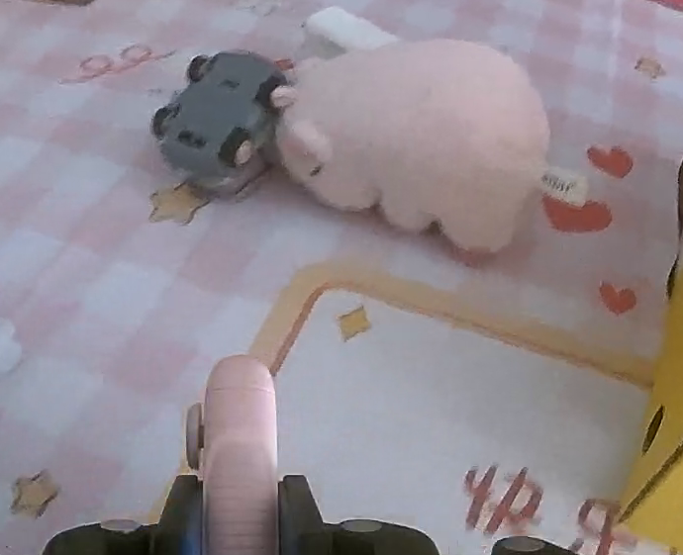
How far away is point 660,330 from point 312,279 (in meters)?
0.14

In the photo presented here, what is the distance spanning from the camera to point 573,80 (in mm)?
401

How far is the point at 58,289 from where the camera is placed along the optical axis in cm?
28.2

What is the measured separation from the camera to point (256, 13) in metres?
0.43

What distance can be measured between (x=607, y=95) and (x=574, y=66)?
2.9 centimetres

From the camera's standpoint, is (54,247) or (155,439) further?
(54,247)

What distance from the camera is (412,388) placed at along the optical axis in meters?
0.26

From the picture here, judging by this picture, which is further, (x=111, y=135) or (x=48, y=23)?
(x=48, y=23)

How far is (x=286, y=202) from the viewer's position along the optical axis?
1.050 ft

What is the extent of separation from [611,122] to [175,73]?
0.779ft

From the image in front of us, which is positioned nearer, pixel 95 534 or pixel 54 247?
pixel 95 534

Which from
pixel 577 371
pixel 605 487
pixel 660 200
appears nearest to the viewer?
pixel 605 487

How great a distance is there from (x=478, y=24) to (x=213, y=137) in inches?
8.79

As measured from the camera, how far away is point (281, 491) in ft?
0.39

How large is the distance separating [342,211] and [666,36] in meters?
0.29

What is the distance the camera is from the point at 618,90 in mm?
398

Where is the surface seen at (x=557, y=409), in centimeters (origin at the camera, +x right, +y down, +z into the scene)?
(7.9, 4.6, 25.8)

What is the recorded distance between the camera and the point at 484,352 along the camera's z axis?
0.893ft

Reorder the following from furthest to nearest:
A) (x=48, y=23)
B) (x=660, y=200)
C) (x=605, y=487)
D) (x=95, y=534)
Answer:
(x=48, y=23), (x=660, y=200), (x=605, y=487), (x=95, y=534)

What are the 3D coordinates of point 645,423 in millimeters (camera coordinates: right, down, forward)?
(112, 51, 248)

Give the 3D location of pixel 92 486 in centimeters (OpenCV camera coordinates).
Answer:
(-8.1, 6.9, 22.8)

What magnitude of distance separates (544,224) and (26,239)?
0.23 meters

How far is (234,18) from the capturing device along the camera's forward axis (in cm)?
42.8
